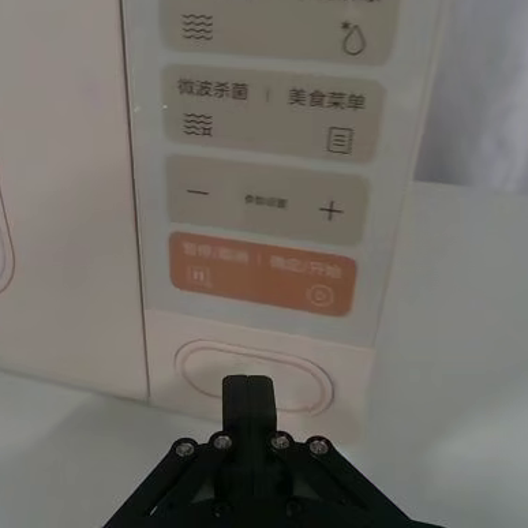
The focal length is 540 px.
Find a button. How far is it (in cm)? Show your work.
Location: (304, 388)
Edge pixels: (176, 361), (331, 392)
Size in pixels = √((331 - 176)² + (392 - 361)²) = 158 px
True size ≈ 5.7 cm
Distance from the camera = focal length × true size / size in pixels = 540 × 5.7 / 158 = 19.5 cm
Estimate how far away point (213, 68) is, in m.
0.140
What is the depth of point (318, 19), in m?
0.128
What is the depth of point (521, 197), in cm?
40.2
